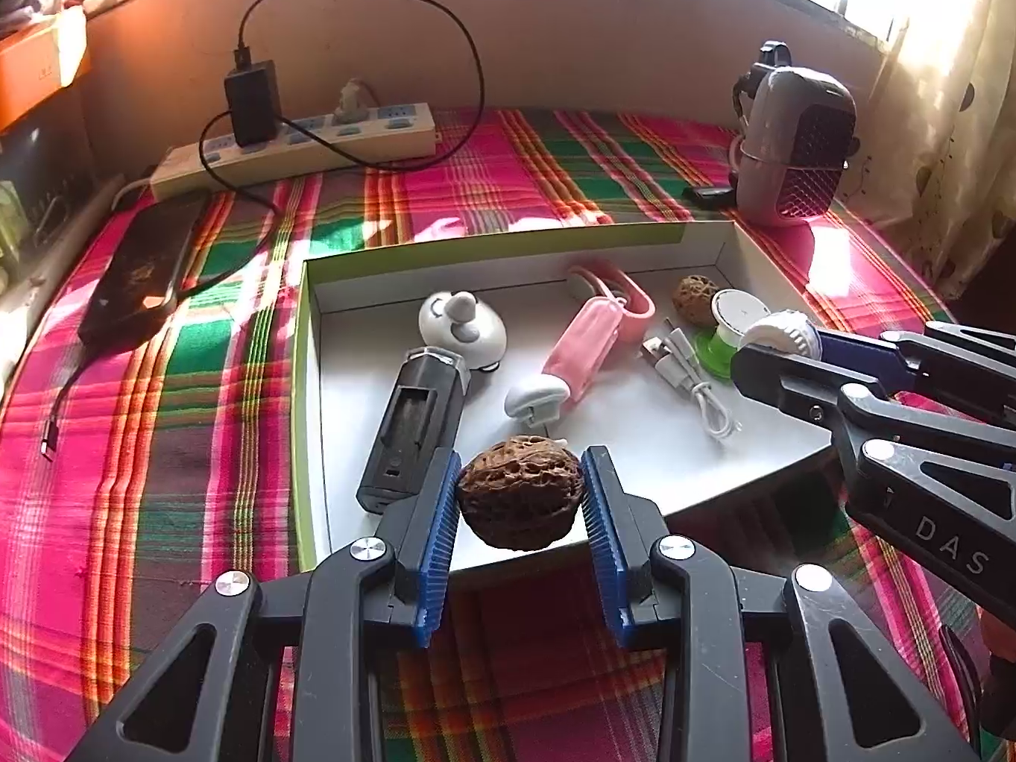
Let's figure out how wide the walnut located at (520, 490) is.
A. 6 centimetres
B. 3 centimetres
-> B
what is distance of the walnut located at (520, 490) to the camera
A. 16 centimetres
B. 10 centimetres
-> B
